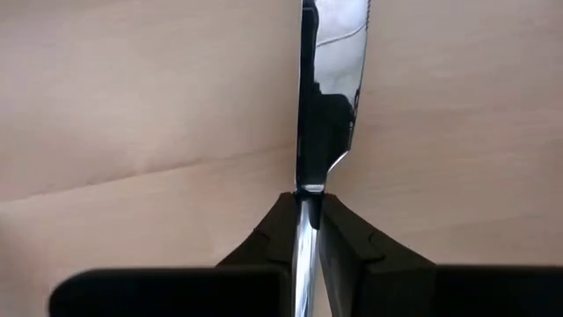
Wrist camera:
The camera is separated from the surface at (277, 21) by 4.1 inches.
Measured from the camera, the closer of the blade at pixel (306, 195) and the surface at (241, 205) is the blade at pixel (306, 195).
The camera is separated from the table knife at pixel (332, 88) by 3.6 inches.
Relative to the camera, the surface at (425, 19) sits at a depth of 3.9 inches.
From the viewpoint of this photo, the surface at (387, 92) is 4.2 inches away.
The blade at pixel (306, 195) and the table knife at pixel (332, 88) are 1.5 inches apart.
